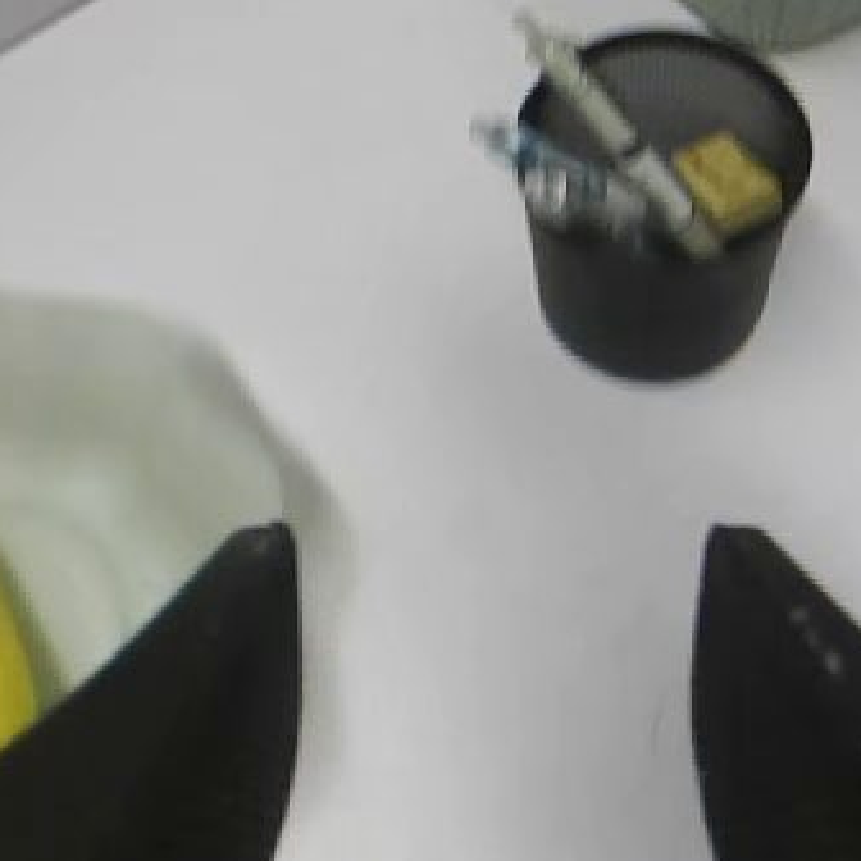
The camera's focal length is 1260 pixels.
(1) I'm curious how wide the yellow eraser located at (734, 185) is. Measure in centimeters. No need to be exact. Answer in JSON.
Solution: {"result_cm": 2}
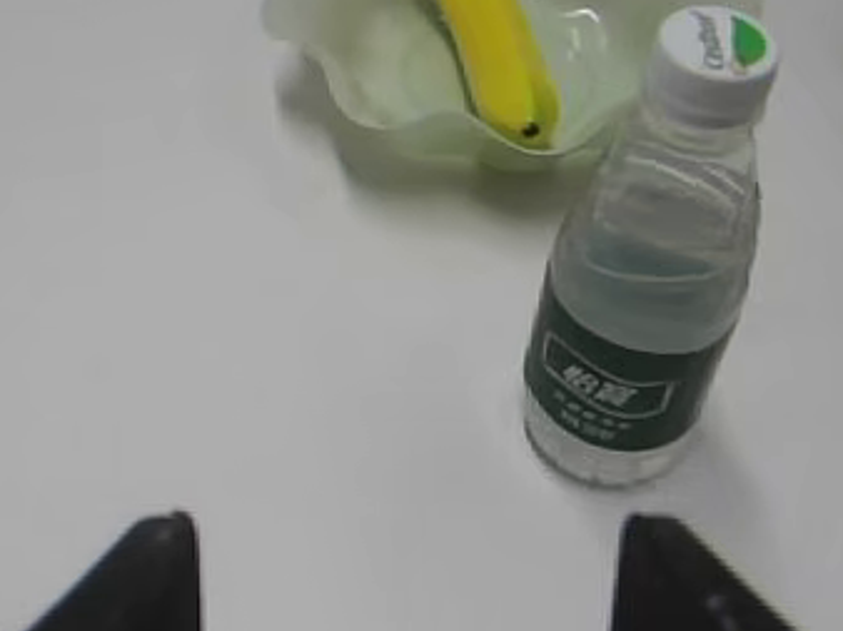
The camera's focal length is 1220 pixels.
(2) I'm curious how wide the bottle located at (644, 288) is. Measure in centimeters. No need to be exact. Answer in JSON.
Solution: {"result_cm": 5}
